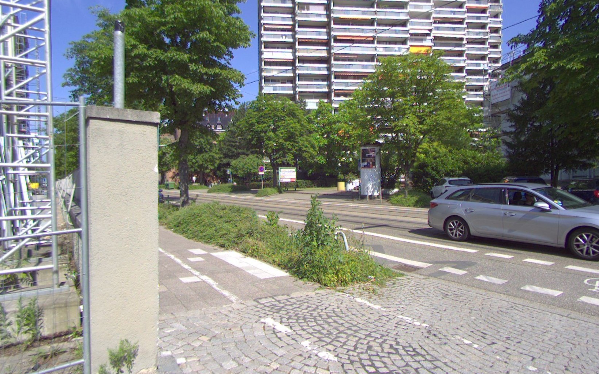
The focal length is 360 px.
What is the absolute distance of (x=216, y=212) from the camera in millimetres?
10283

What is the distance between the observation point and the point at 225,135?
62.8 m

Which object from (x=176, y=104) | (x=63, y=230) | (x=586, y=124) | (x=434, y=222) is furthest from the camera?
(x=586, y=124)

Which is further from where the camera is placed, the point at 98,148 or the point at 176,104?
the point at 176,104

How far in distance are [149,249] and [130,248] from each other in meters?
0.50

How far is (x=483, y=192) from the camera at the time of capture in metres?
9.93

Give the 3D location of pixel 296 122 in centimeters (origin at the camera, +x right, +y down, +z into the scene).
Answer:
(-34, -653, 3813)

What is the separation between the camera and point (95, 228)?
2502mm

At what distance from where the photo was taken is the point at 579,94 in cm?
1502

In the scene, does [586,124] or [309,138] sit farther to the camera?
[309,138]

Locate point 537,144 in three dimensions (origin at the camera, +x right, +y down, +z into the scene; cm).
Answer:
(1378, -235, 2161)

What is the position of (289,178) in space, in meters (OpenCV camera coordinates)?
(-1.41, -1.08, 50.80)

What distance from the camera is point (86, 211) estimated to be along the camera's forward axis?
2.47 meters

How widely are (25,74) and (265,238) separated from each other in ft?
16.6

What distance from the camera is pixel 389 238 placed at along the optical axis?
9.62 m

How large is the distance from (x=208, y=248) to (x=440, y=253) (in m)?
5.05

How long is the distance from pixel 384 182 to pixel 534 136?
1393 cm

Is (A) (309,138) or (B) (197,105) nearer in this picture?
(B) (197,105)

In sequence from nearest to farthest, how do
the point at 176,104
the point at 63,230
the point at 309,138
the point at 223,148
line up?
the point at 63,230 < the point at 176,104 < the point at 309,138 < the point at 223,148

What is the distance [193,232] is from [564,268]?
8.22m

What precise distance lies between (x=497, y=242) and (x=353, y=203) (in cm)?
1304

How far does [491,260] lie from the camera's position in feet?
23.5

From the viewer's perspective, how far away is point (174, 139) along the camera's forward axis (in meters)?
14.1
